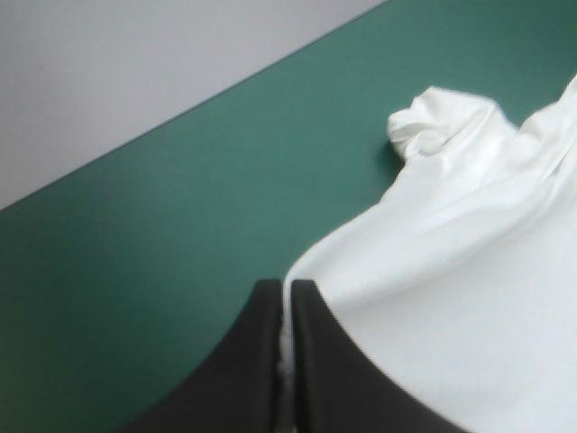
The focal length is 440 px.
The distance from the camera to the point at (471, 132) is 19.8 inches.
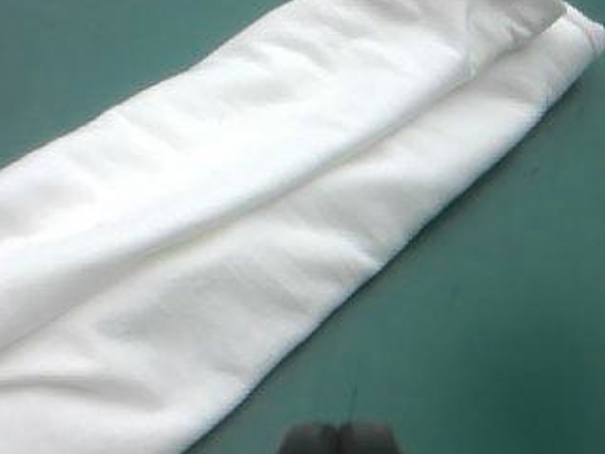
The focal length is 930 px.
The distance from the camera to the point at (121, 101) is 16.0 inches.
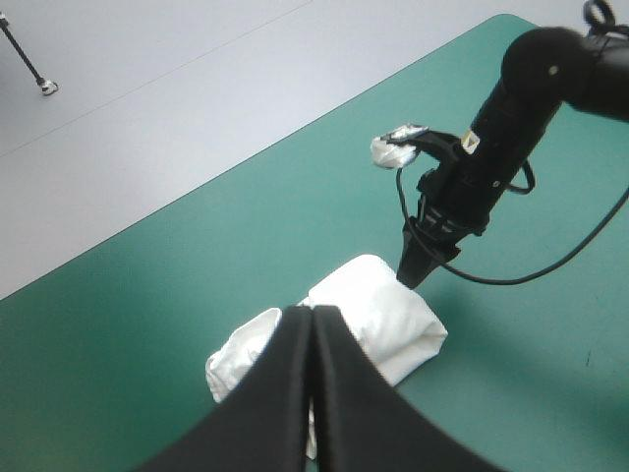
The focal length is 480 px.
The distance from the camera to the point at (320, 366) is 3.6 inches.
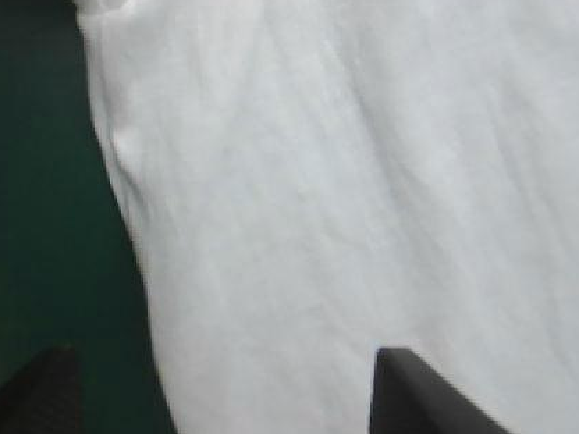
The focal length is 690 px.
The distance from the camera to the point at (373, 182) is 7.5 inches.
